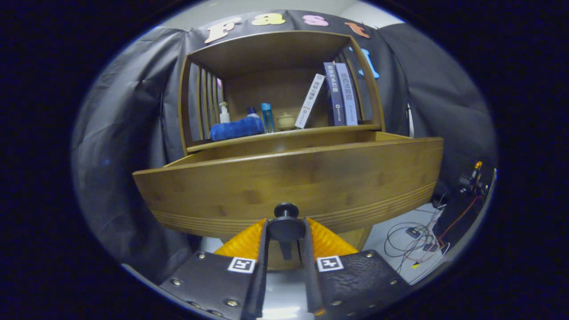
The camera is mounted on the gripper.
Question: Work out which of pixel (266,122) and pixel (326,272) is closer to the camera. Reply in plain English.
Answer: pixel (326,272)

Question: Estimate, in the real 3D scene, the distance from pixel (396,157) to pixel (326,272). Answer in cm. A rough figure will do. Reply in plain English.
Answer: 16 cm or so.

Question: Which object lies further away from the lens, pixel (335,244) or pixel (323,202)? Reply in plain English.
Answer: It's pixel (323,202).

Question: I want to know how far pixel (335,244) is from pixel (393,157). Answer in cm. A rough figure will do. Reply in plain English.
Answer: Roughly 13 cm in a straight line.

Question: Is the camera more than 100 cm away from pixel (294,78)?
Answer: no

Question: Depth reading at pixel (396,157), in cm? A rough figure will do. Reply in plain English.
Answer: Looks like 14 cm.

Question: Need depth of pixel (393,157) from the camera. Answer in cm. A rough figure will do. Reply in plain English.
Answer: Its depth is about 14 cm.

